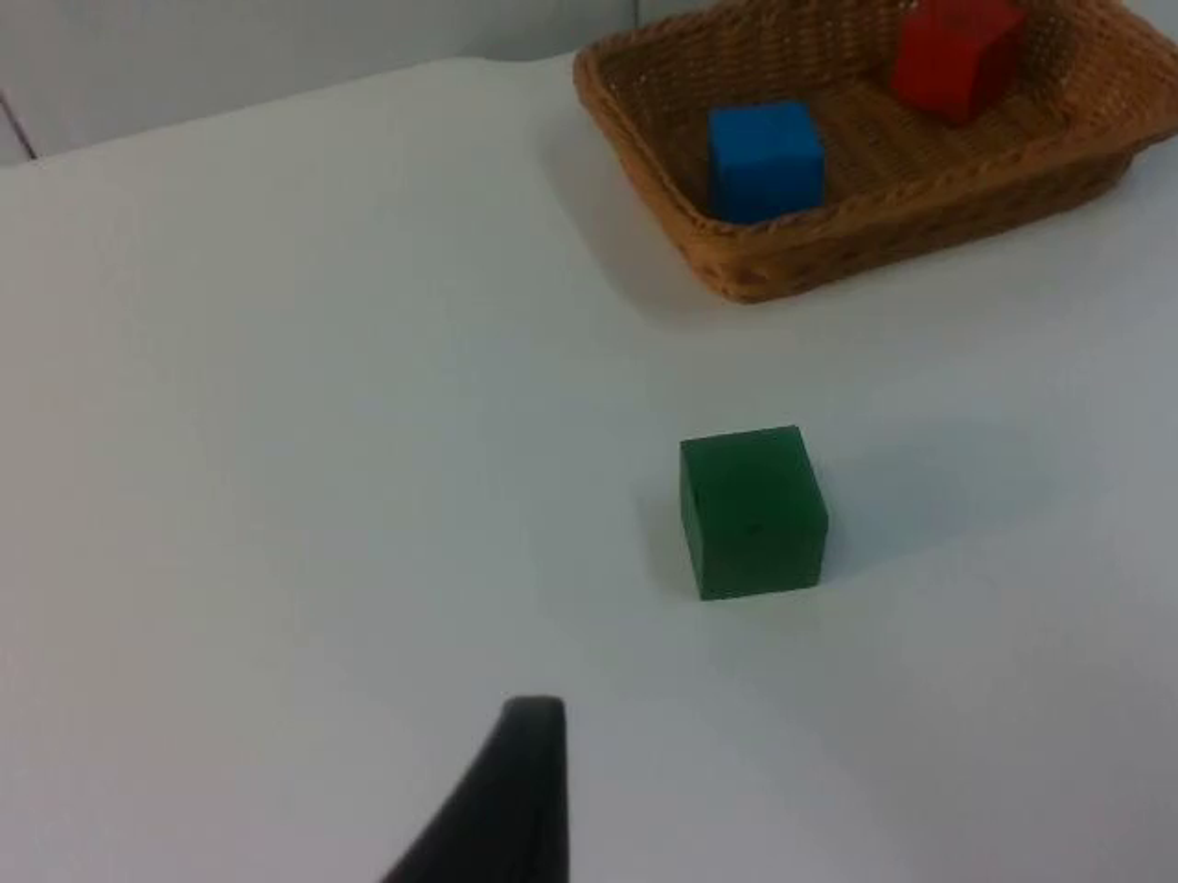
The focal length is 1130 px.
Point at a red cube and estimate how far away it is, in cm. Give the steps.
Position in the image: (959, 45)
Edges: (900, 47), (1014, 68)
Apparent span = sqrt((1014 - 900)^2 + (68 - 47)^2) = 116 px
Physical span ≈ 6.5 cm
Depth = focal length * physical span / apparent span = 1130 * 6.5 / 116 = 63.3 cm
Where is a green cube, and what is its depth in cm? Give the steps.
Position in the image: (750, 497)
Edges: (743, 432), (765, 591)
Apparent span = sqrt((765 - 743)^2 + (591 - 432)^2) = 161 px
Physical span ≈ 6.5 cm
Depth = focal length * physical span / apparent span = 1130 * 6.5 / 161 = 45.6 cm
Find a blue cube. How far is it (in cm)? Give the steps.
Position in the image: (766, 148)
Edges: (712, 164), (824, 161)
Apparent span = sqrt((824 - 712)^2 + (164 - 161)^2) = 112 px
Physical span ≈ 5.4 cm
Depth = focal length * physical span / apparent span = 1130 * 5.4 / 112 = 54.5 cm
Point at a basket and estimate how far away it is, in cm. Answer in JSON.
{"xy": [917, 184], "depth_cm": 53.0}
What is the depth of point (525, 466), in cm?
51.4
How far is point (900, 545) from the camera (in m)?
0.48
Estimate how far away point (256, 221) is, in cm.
64.0
